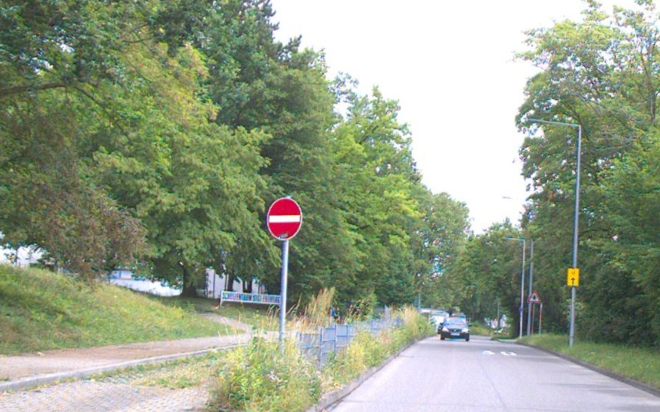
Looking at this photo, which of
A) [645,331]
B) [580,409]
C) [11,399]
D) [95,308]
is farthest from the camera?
[645,331]

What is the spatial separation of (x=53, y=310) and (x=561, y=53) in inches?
924

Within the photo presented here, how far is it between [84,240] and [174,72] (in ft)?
19.9

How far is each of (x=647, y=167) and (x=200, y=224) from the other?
2403cm

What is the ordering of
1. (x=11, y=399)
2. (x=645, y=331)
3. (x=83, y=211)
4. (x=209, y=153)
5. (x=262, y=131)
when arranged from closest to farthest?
(x=11, y=399) → (x=83, y=211) → (x=645, y=331) → (x=209, y=153) → (x=262, y=131)

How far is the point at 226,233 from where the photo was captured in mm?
62529

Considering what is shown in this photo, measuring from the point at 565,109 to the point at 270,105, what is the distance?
2548cm

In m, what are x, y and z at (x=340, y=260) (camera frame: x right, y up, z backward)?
(0.66, -3.19, -73.23)

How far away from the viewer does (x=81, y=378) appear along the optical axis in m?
19.3

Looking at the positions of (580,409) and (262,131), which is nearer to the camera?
(580,409)

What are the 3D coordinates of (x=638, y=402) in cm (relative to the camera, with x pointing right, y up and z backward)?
(517, -315, -1942)

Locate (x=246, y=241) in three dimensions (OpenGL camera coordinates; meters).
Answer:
(-4.23, -1.80, -62.23)

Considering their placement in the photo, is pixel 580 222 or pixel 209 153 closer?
pixel 580 222

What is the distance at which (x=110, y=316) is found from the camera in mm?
35279

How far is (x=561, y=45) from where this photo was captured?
45160mm

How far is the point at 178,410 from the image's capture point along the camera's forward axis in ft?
52.8

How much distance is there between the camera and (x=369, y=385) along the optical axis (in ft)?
71.6

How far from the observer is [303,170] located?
70110mm

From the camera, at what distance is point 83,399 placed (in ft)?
54.8

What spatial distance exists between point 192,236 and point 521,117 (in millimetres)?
15567

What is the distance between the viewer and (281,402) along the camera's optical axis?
15006 millimetres

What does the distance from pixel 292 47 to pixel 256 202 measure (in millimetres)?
16942

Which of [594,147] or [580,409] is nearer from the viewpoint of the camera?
[580,409]
